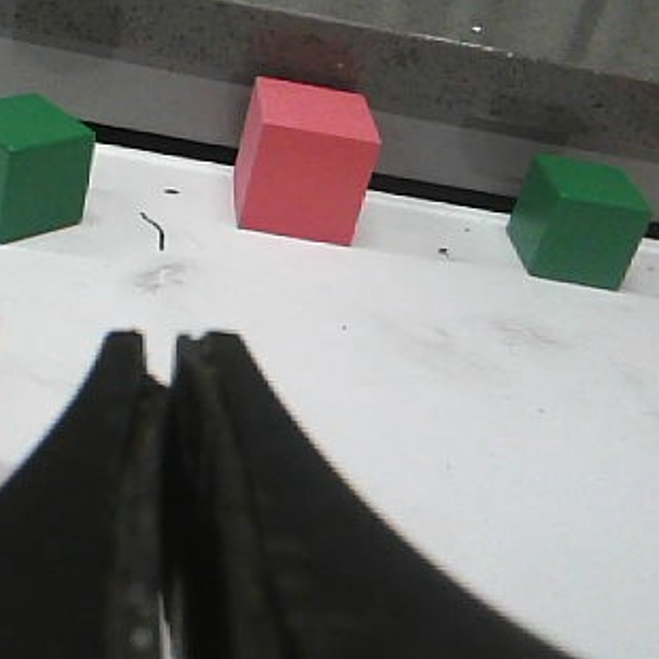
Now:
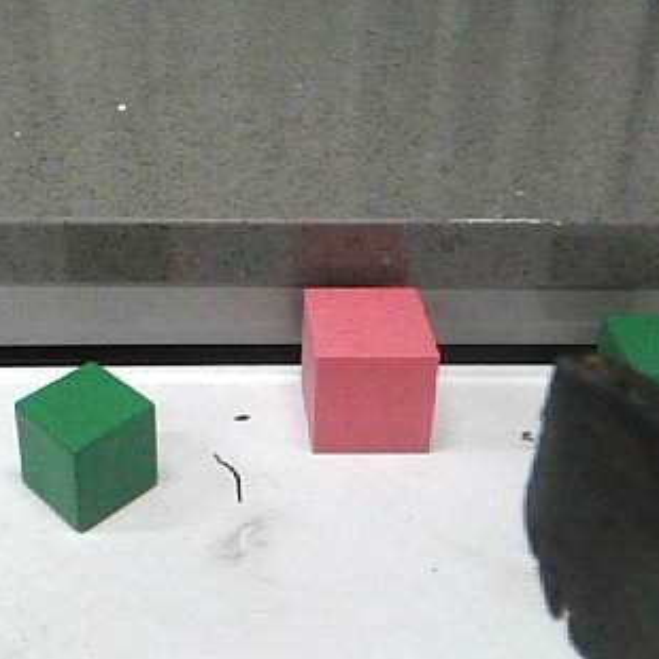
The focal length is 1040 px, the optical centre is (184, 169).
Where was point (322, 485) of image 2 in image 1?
[243, 252]
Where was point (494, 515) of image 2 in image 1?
[406, 300]
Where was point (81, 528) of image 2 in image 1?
[1, 240]
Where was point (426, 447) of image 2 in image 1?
[347, 242]
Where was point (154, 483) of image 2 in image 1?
[78, 221]
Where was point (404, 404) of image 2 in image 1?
[336, 192]
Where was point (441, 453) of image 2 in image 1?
[361, 249]
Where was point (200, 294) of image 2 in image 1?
[150, 70]
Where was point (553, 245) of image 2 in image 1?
[501, 77]
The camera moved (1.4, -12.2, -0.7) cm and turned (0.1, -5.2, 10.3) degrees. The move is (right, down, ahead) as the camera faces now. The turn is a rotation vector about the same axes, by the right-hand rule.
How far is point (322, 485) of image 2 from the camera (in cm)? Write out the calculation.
Match in image 1: (243, 252)
Lens distortion: small
With the camera's turn undone = (243, 252) rotated by (-0.1, 5.2, -10.3) degrees = (352, 234)
Disparity in y = 234 − 485 = -251 px
Pixels from centre = 234 − 169 = 65 px
Depth = (focal length × move down − pixels from centre × move ahead) / disparity = (1040 × (-12.2) − 65 × (-0.7)) / (-251) = (-12688 − (-45.5)) / (-251) = -12642.5 / (-251) = 50.4 cm
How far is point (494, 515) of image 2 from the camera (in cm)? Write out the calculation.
Match in image 1: (406, 300)
Lens distortion: small
With the camera's turn undone = (406, 300) rotated by (-0.1, 5.2, -10.3) degrees = (527, 254)
Disparity in y = 254 − 515 = -261 px
Pixels from centre = 254 − 169 = 85 px
Depth = (focal length × move down − pixels from centre × move ahead) / disparity = (1040 × (-12.2) − 85 × (-0.7)) / (-261) = (-12688 − (-59.5)) / (-261) = -12628.5 / (-261) = 48.4 cm
